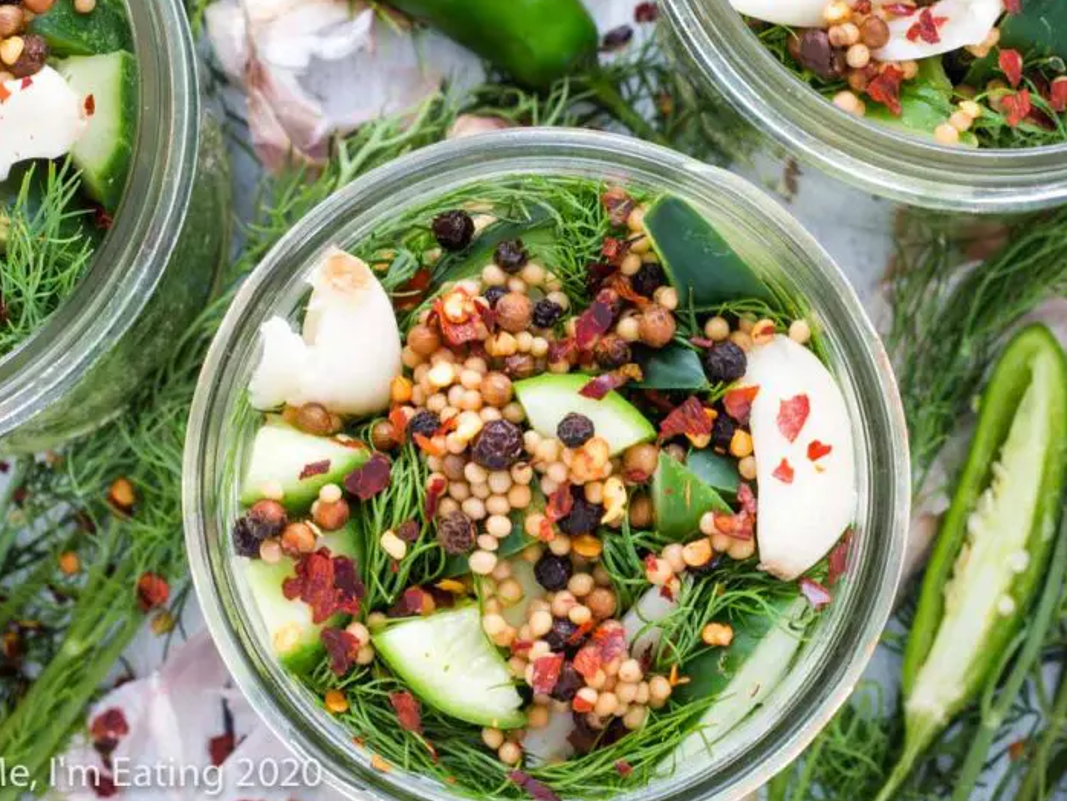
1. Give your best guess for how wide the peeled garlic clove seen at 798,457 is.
12 millimeters
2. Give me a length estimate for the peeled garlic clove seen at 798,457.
30 millimeters
